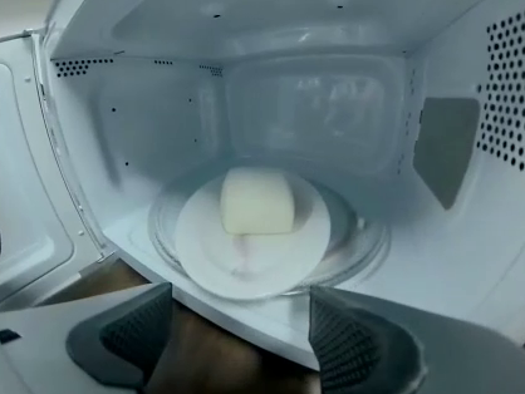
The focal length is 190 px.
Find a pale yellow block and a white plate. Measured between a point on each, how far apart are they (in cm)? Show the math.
Pale yellow block: pixel (259, 202), depth ≈ 14.5 cm
White plate: pixel (251, 239), depth ≈ 14.7 cm
Gap across the image ≈ 2.9 cm
Depth gap = 14.7 − 14.5 = 0.2 cm
Straight-line distance = √(gap across the image² + depth gap²) = √(2.9² + 0.2²) = 2.9 cm
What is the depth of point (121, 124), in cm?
18.2
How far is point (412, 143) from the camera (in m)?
0.17
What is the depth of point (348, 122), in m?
0.25
